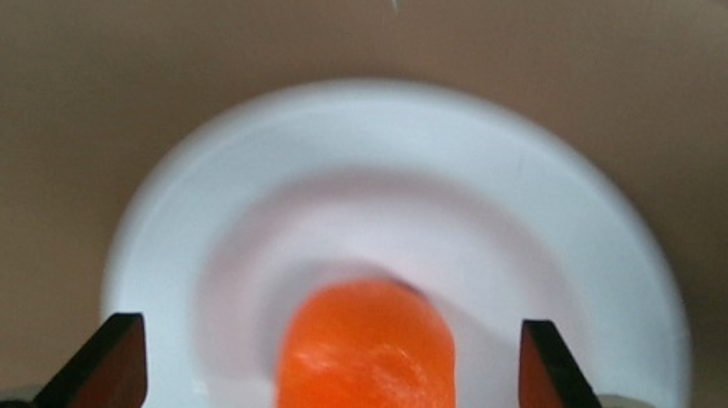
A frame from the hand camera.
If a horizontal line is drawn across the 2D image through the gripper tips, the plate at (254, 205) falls above it.
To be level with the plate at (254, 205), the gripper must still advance 8.0 cm.
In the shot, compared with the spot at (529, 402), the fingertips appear higher.
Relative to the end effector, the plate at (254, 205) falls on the left.
